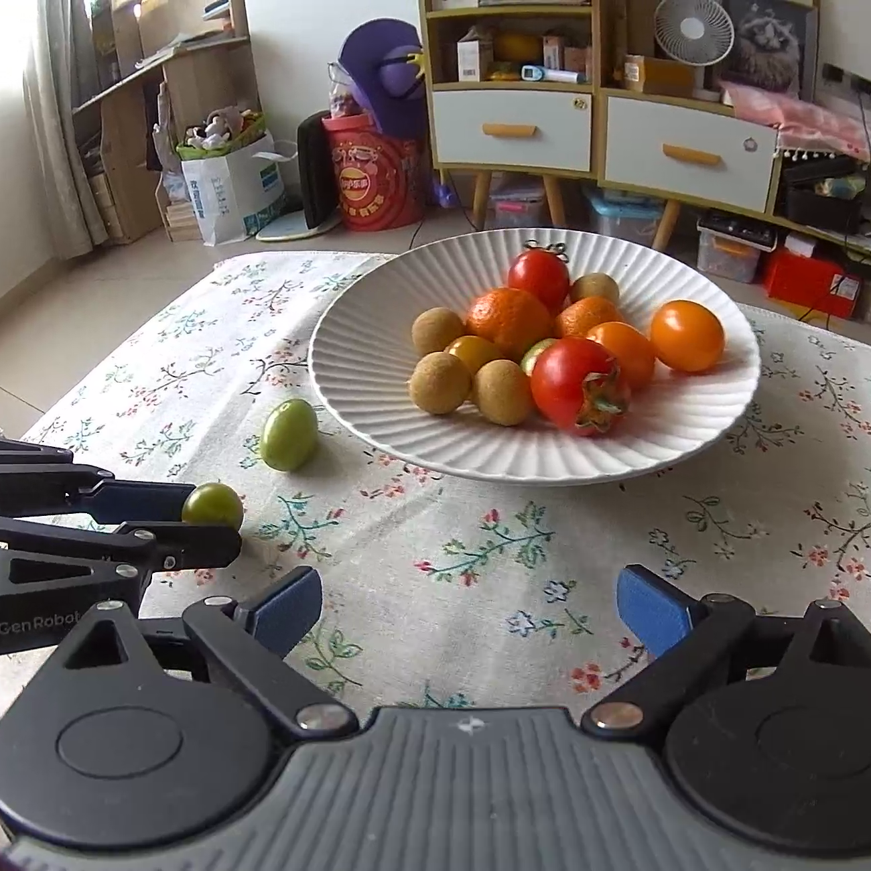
**Question:** In terms of distance to the camera, which is greater: the plate at pixel (363,358) or the tomato at pixel (579,385)?
**Answer:** the plate

**Question:** Can the hand, opened 0.093 m, get around the tomato at pixel (579,385)?
**Answer:** yes

**Question:** Where along the depth axis is the oval green fruit at pixel (289,437), counting from the camera?
**Answer:** 0.213 m

